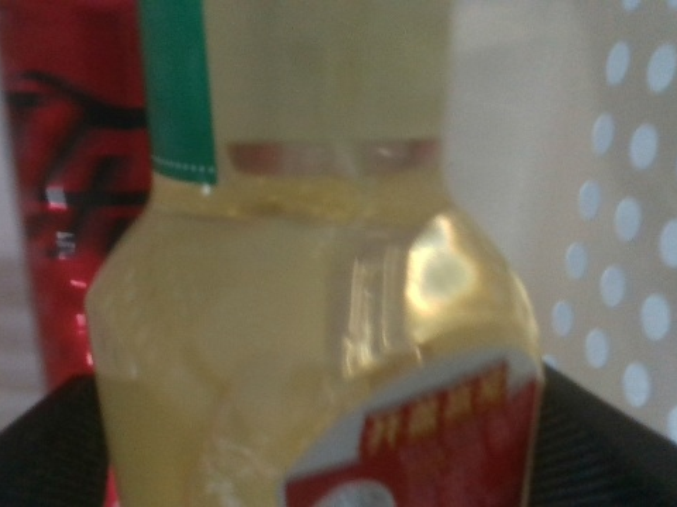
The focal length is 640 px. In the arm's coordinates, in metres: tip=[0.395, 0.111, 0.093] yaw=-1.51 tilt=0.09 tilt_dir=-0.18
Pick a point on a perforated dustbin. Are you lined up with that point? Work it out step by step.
Perforated dustbin: pixel (667, 185)
Going straight down, the gripper lands at: (307, 419)
Error right in the picture ≈ 0.110 m
Error up in the picture ≈ 0.027 m
Picture right, in the arm's axes = (cos(yaw), sin(yaw)) = (cos(-1.51), sin(-1.51)) = (0.061, -0.998)
Picture up, in the arm's axes = (-sin(yaw), cos(yaw)) = (0.998, 0.061)
Move = error right × picture right + error up × picture up = 0.110 × (0.061, -0.998) + 0.027 × (0.998, 0.061) = (0.034, -0.108) m
Target = tip + move = (0.395, 0.111) + (0.034, -0.108) = (0.429, 0.003) m
Distance to move = √(0.034² + (-0.108)²) = 0.113 m
Lined up (within 0.02 m)? 0.113 ≥ 0.02, so no
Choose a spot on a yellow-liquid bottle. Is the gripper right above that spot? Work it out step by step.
Yellow-liquid bottle: pixel (315, 283)
Going straight down, the gripper lands at: (307, 419)
Error right in the picture ≈ 0.004 m
Error up in the picture ≈ 0.013 m
Picture right, in the arm's axes = (cos(yaw), sin(yaw)) = (cos(-1.51), sin(-1.51)) = (0.061, -0.998)
Picture up, in the arm's axes = (-sin(yaw), cos(yaw)) = (0.998, 0.061)
Move = error right × picture right + error up × picture up = 0.004 × (0.061, -0.998) + 0.013 × (0.998, 0.061) = (0.013, -0.003) m
Target = tip + move = (0.395, 0.111) + (0.013, -0.003) = (0.408, 0.108) m
Distance to move = √(0.013² + (-0.003)²) = 0.013 m
Lined up (within 0.02 m)? 0.013 < 0.02, so yes
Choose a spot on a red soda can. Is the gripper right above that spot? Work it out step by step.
Red soda can: pixel (68, 169)
Going straight down, the gripper lands at: (307, 419)
Error right in the picture ≈ -0.068 m
Error up in the picture ≈ 0.036 m
Picture right, in the arm's axes = (cos(yaw), sin(yaw)) = (cos(-1.51), sin(-1.51)) = (0.061, -0.998)
Picture up, in the arm's axes = (-sin(yaw), cos(yaw)) = (0.998, 0.061)
Move = error right × picture right + error up × picture up = -0.068 × (0.061, -0.998) + 0.036 × (0.998, 0.061) = (0.032, 0.070) m
Target = tip + move = (0.395, 0.111) + (0.032, 0.070) = (0.427, 0.181) m
Distance to move = √(0.032² + 0.070²) = 0.077 m
Lined up (within 0.02 m)? 0.077 ≥ 0.02, so no
